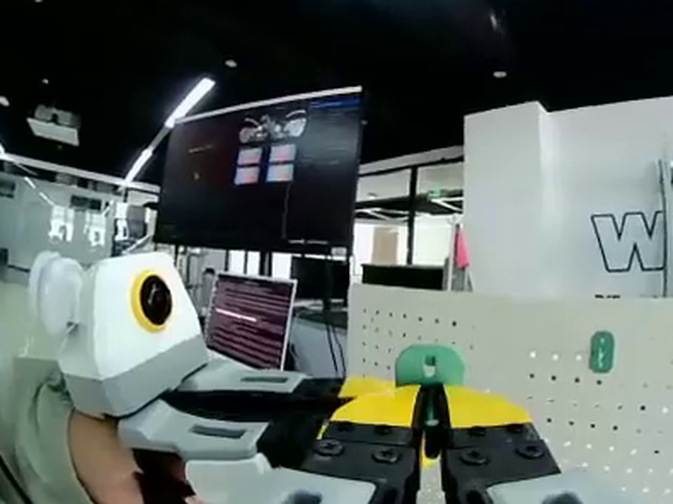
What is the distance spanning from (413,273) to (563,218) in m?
1.505

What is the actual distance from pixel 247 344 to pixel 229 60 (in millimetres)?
2471

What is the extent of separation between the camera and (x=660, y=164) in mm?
1800

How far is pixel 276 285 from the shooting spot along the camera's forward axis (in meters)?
0.843

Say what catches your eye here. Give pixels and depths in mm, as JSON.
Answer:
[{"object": "dark monitor", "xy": [264, 166], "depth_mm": 776}]

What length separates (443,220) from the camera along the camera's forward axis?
3964 mm

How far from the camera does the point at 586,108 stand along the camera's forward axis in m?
2.304

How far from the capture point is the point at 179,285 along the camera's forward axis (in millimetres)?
167

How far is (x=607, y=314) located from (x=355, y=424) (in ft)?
1.039

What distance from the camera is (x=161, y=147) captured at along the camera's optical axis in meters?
4.228

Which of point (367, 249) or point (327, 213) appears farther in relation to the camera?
point (367, 249)

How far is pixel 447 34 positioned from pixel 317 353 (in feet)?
8.644

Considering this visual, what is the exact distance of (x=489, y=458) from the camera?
0.065 m

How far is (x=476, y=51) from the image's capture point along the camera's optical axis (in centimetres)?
233.1

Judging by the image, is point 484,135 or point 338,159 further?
point 484,135

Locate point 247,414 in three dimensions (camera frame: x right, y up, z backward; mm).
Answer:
(-40, -67, -138)

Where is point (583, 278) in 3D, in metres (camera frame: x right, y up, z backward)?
(1.867, -0.246, -2.299)

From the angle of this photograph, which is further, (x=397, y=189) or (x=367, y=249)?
(x=367, y=249)
